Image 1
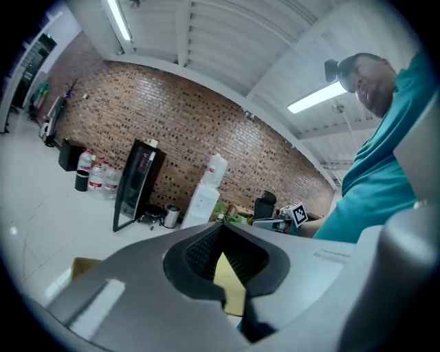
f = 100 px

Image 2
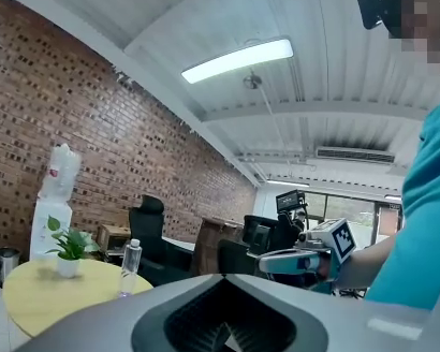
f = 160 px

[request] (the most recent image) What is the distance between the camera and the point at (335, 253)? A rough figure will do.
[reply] It's about 22 centimeters away.
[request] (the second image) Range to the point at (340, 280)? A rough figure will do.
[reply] I'd estimate 21 centimeters.
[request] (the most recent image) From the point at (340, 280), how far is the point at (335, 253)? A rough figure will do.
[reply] Looks like 6 centimeters.
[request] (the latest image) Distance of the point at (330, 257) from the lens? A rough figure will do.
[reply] About 21 centimeters from the camera.
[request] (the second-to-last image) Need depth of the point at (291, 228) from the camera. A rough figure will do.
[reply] It's 26 centimeters away.
